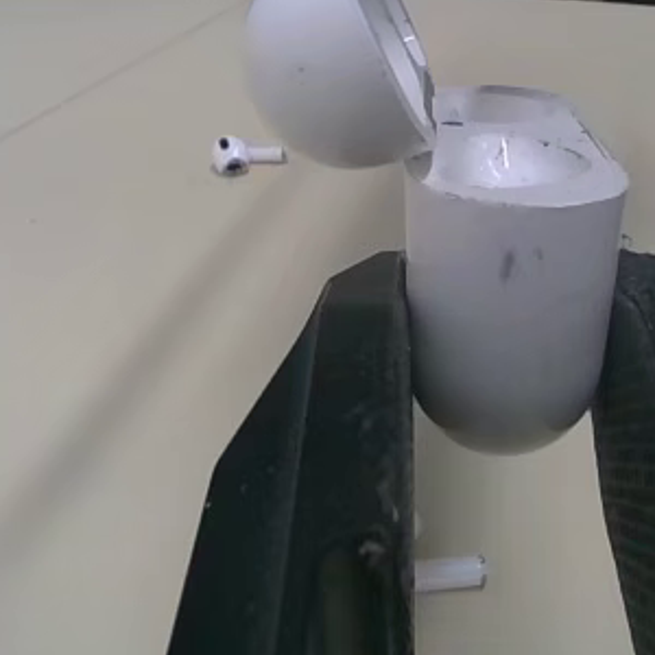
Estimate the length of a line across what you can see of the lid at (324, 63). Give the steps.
Real size ≈ 1.6 cm
Opposite edges: (251, 93), (413, 28)
Size in the image = √((413 - 251)² + (93 - 28)²) = 175 px
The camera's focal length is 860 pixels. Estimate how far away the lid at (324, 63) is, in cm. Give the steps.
Distance = focal length · real size / size in the image = 860 · 1.6 / 175 = 7.9 cm
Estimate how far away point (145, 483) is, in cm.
20.8
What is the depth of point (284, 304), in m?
0.27
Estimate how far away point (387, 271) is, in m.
0.09
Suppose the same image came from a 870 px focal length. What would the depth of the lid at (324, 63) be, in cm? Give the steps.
Distance = focal length · real size / size in the image = 870 · 1.6 / 175 = 8.0 cm
